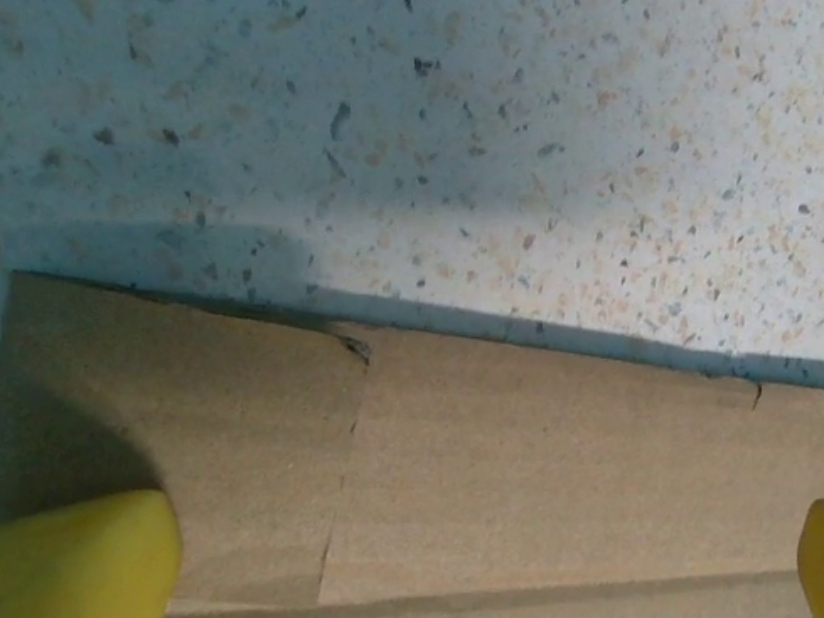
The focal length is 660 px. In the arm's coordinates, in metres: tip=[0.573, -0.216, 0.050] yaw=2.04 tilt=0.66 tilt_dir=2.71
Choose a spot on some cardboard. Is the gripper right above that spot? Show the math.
Cardboard: pixel (417, 511)
Spot straight below the gripper: (399, 467)
Error right in the picture ≈ 0.004 m
Error up in the picture ≈ -0.010 m
Picture right, in the arm's axes = (cos(yaw), sin(yaw)) = (cos(2.04), sin(2.04)) = (-0.452, 0.892)
Picture up, in the arm's axes = (-sin(yaw), cos(yaw)) = (-0.892, -0.452)
Move = error right × picture right + error up × picture up = 0.004 × (-0.452, 0.892) + (-0.010) × (-0.892, -0.452) = (0.007, 0.008) m
Target = tip + move = (0.573, -0.216) + (0.007, 0.008) = (0.580, -0.208) m
Distance to move = √(0.007² + 0.008²) = 0.011 m
Lined up (within 0.02 m)? 0.011 < 0.02, so yes
